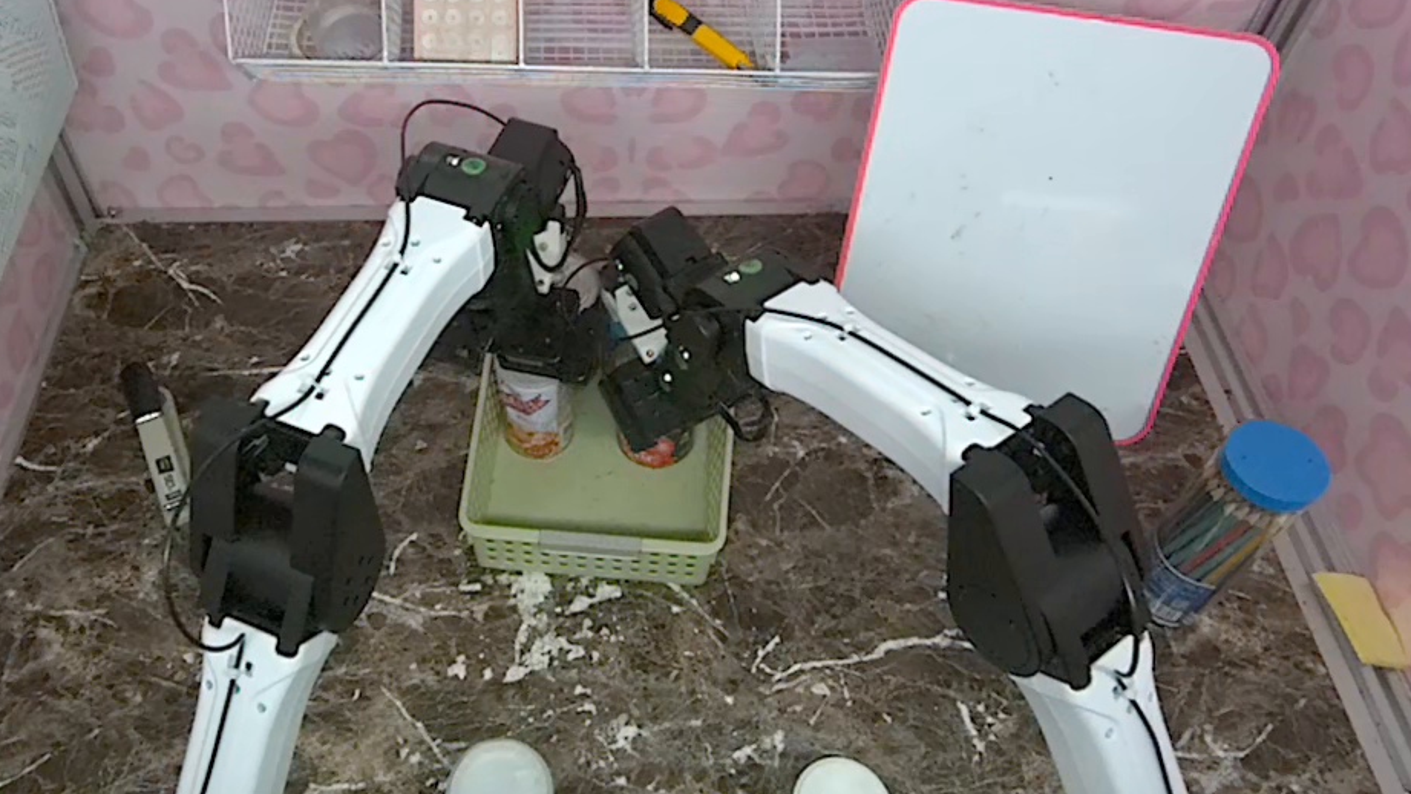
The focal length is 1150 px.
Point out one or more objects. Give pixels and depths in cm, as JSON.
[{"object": "blue lid pencil jar", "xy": [1272, 469], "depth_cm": 79.6}, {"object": "white lid yellow can", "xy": [501, 793], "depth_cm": 71.7}, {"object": "clear tape roll", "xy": [354, 34], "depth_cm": 99.2}, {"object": "yellow black utility knife", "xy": [668, 14], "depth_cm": 100.7}]
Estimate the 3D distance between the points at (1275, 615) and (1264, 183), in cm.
44.2
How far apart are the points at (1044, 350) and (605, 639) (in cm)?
42.4
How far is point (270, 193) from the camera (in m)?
1.26
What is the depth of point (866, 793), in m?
0.78
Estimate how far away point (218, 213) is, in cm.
127.3
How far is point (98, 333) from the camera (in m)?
1.14
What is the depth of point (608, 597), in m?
0.95
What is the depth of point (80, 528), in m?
1.00
